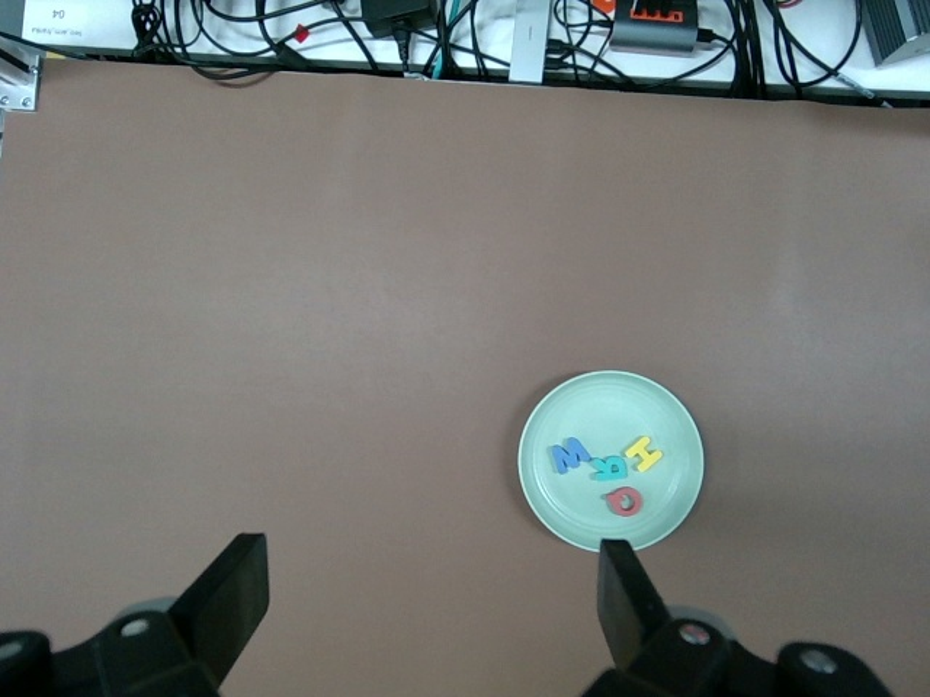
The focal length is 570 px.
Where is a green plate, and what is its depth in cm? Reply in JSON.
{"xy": [592, 490], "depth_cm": 63.5}
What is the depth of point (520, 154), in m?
0.655
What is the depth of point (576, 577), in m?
0.639
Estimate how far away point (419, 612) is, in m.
0.651
